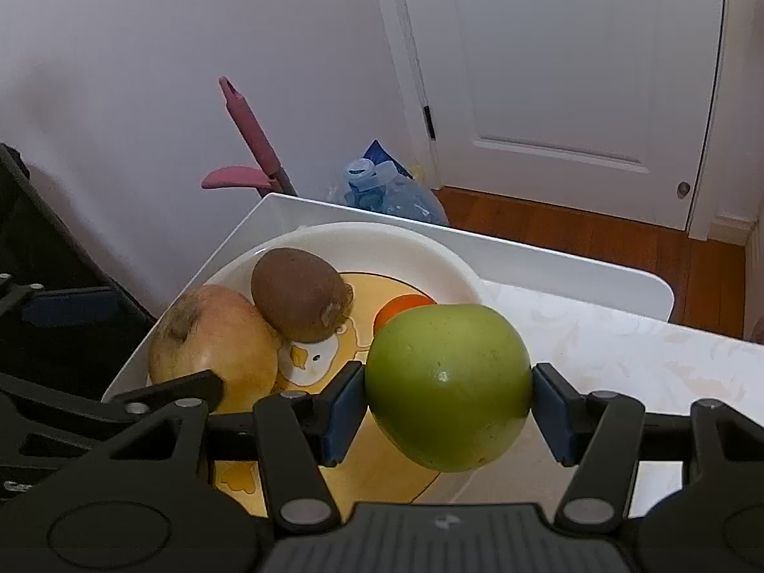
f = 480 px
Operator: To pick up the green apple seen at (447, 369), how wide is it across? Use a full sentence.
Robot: The real-world width of the green apple seen at (447, 369) is close to 4.5 cm.
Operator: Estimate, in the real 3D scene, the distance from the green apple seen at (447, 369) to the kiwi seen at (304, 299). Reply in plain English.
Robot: Straight-line distance, the green apple seen at (447, 369) to the kiwi seen at (304, 299): 15.7 cm.
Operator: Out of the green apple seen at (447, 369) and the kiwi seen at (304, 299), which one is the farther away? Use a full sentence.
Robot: Checking the green apple seen at (447, 369) against the kiwi seen at (304, 299), the farther from the camera turns out to be the kiwi.
